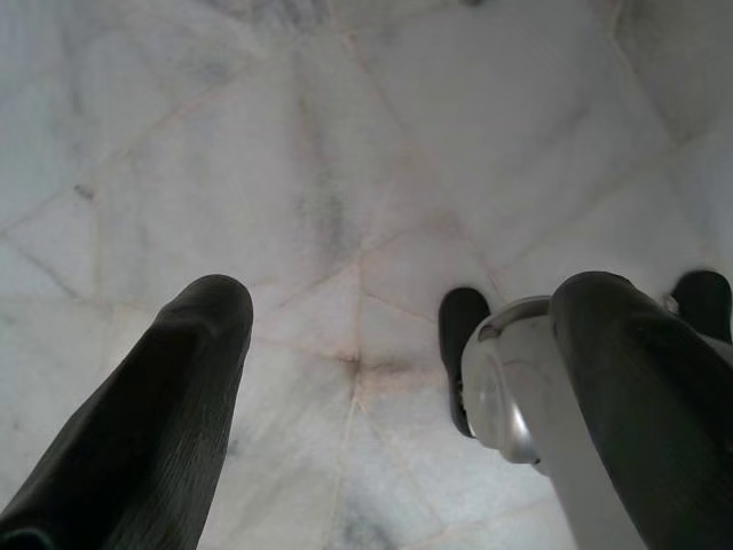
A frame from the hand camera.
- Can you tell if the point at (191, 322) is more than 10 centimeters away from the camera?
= no
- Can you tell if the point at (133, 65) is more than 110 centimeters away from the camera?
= no
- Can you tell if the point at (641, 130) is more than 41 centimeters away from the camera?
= yes
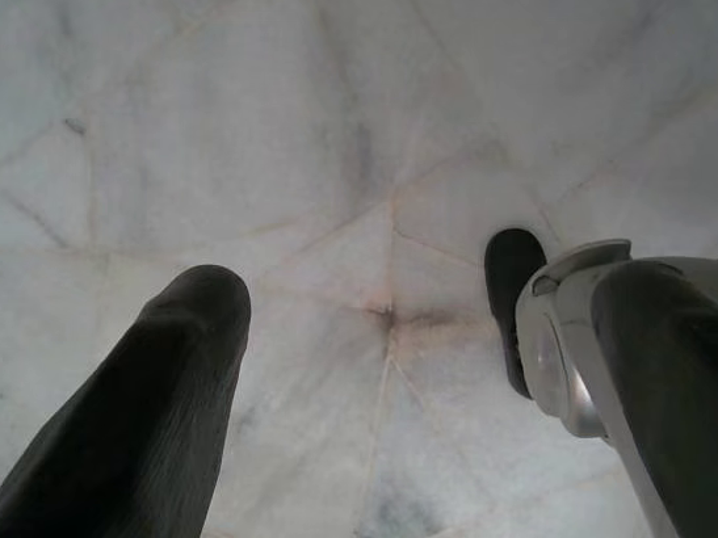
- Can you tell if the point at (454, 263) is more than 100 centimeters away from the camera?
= no
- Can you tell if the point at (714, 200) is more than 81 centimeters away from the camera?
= no
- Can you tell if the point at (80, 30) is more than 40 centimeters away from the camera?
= yes
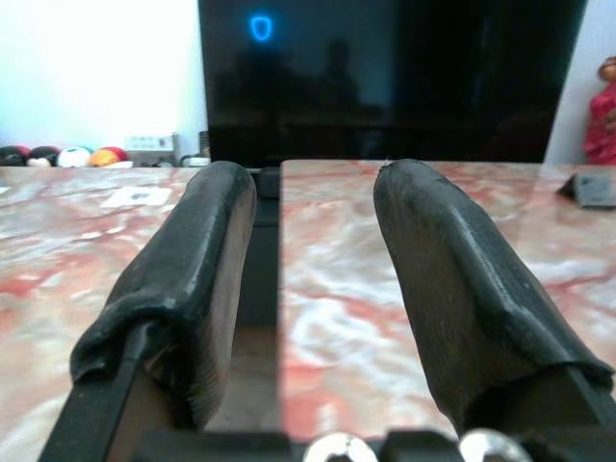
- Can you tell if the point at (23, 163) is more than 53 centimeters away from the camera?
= yes
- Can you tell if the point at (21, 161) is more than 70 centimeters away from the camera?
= yes
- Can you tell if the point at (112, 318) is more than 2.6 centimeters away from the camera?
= yes
